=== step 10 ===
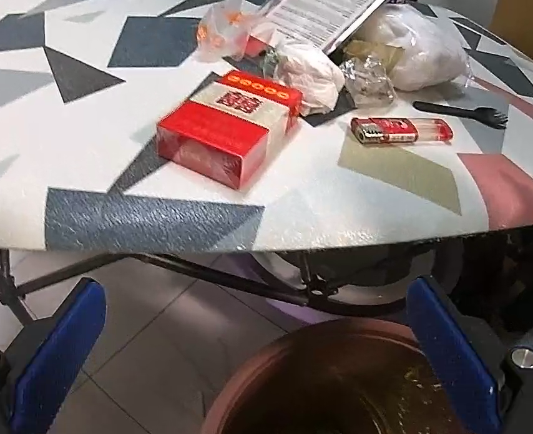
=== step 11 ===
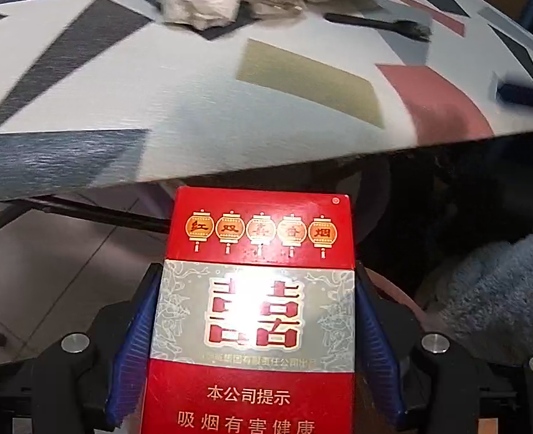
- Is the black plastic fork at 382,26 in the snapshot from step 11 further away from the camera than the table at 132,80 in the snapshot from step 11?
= yep
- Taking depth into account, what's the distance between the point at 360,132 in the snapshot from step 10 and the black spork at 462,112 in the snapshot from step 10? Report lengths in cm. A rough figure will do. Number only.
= 13
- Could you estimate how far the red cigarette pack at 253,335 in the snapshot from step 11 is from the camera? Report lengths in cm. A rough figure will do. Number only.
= 10
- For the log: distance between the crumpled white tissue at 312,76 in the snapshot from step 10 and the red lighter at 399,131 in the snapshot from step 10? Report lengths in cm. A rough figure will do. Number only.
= 7
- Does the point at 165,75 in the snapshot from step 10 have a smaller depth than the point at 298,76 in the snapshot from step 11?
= nope
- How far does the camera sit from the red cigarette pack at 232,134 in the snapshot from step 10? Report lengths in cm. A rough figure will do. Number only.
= 20
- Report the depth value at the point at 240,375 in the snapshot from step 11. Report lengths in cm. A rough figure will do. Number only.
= 9
